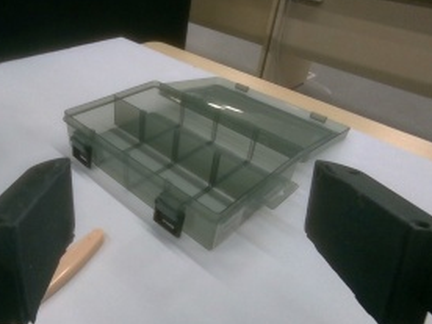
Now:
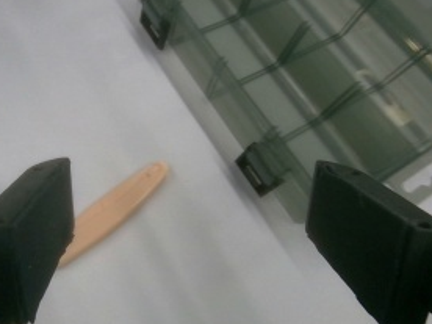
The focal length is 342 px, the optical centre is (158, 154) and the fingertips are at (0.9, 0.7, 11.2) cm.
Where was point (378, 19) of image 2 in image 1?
[226, 125]
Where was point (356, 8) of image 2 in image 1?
[212, 123]
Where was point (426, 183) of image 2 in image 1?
[281, 194]
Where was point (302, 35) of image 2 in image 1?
[178, 138]
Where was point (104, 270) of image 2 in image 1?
[62, 312]
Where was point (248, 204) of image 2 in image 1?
[170, 246]
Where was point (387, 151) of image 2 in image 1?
[250, 186]
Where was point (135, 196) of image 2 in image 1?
[80, 253]
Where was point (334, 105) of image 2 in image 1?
[216, 176]
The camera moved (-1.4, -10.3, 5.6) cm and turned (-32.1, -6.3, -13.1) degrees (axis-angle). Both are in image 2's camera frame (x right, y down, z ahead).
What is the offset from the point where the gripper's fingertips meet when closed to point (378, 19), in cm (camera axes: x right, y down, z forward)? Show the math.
Match in image 1: (226, 125)
Lens distortion: small
Without the rotation = (226, 125) rotated by (32.1, 6.3, 13.1) degrees = (320, -78)
Shift in y = -78 - 19 = -97 px
Pixels from centre = -78 - 154 = -232 px
Depth = (focal length × move down - pixels from centre × move ahead) / shift = (342 × (-10.3) - (-232) × 5.6) / (-97) = (-3522.6 - (-1299.2)) / (-97) = -2223.4 / (-97) = 22.9 cm
Right of the camera ≈ 14.9 cm
Down from the camera ≈ -9.2 cm
From the fingertips = (right, down, depth) - fingertips = (14.9, -9.2, 22.9) - (0.9, 0.7, 11.2) = (14.0, -9.9, 11.7) cm
Between the fingers? no
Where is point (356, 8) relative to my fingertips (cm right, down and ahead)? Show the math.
Match in image 1: (212, 123)
Lens distortion: small
Without the rotation = (212, 123) rotated by (32.1, 6.3, 13.1) degrees = (304, -85)
Shift in y = -85 - 8 = -93 px
Pixels from centre = -85 - 154 = -239 px
Depth = (focal length × move down - pixels from centre × move ahead) / shift = (342 × (-10.3) - (-239) × 5.6) / (-93) = (-3522.6 - (-1338.4)) / (-93) = -2184.2 / (-93) = 23.5 cm
Right of the camera ≈ 13.8 cm
Down from the camera ≈ -10.1 cm
From the fingertips = (right, down, depth) - fingertips = (13.8, -10.1, 23.5) - (0.9, 0.7, 11.2) = (12.9, -10.8, 12.3) cm
Between the fingers? no
